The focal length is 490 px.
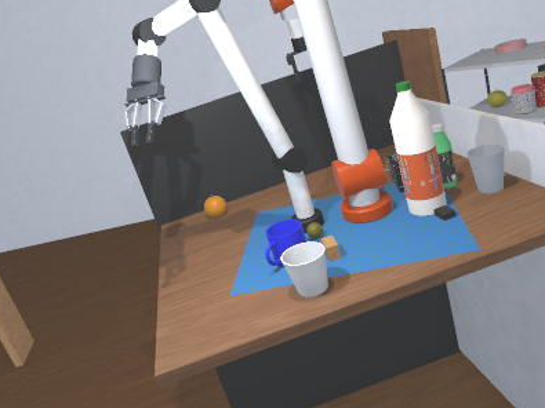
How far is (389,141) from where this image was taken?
5.611 ft

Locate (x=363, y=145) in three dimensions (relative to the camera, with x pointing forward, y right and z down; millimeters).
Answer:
(1200, 221, -143)

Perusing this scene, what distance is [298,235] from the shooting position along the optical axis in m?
1.114

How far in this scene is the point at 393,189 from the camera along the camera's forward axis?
136.4cm

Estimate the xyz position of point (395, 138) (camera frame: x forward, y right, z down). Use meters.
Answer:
(1.135, 0.282, -0.151)

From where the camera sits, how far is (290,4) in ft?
4.496

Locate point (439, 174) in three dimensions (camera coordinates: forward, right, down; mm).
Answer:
(1151, 386, -69)

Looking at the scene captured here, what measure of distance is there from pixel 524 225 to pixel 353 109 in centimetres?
44.5

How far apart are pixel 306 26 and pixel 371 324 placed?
1.225 metres

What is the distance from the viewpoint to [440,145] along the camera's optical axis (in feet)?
4.051

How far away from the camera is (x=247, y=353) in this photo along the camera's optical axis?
0.926 meters

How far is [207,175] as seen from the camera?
161.8 centimetres

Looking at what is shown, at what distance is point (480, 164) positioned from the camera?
1155mm

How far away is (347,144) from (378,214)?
19.0 centimetres

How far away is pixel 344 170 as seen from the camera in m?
1.197
